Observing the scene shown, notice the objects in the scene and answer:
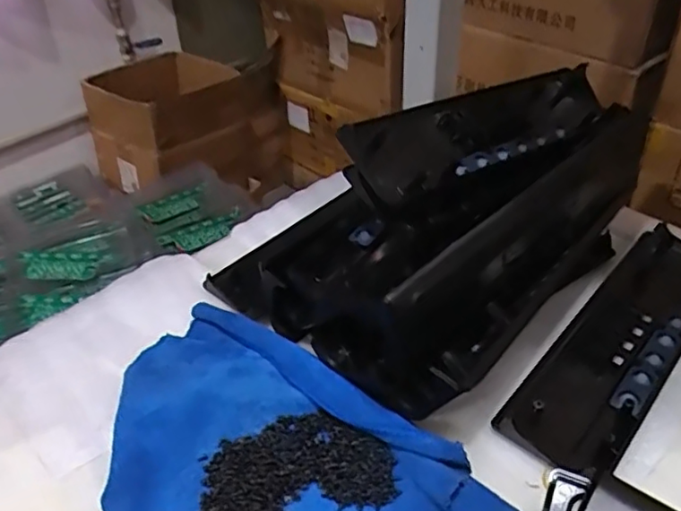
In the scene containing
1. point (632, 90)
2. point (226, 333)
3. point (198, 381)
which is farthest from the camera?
point (632, 90)

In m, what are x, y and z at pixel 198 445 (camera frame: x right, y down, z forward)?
(-0.083, 0.110, 0.348)

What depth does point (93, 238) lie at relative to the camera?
2.803 feet

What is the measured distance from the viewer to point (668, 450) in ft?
1.119

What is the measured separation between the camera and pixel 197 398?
37.0cm

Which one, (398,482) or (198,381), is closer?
(398,482)

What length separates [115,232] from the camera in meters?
0.874

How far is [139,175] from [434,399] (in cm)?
136.2

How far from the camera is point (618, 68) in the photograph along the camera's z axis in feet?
3.517

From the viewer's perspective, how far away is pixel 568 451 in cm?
34.3

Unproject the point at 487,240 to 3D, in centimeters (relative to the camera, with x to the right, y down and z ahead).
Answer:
(8.2, -0.8, 33.4)

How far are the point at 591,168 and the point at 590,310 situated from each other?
0.106 meters

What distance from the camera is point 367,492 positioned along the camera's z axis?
322mm

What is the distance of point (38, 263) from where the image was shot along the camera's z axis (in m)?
0.793

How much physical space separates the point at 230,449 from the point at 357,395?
0.080m

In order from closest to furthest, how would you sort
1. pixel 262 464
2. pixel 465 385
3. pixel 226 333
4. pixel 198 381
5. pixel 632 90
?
pixel 465 385 < pixel 262 464 < pixel 198 381 < pixel 226 333 < pixel 632 90

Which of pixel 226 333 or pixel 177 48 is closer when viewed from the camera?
pixel 226 333

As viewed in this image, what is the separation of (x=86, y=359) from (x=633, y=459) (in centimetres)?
34.9

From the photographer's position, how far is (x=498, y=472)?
33.2cm

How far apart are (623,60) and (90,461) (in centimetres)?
107.8

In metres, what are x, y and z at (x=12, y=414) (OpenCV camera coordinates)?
(-0.208, 0.101, 0.379)

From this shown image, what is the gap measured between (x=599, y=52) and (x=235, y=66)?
91.7 centimetres

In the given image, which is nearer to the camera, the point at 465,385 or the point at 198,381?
the point at 465,385
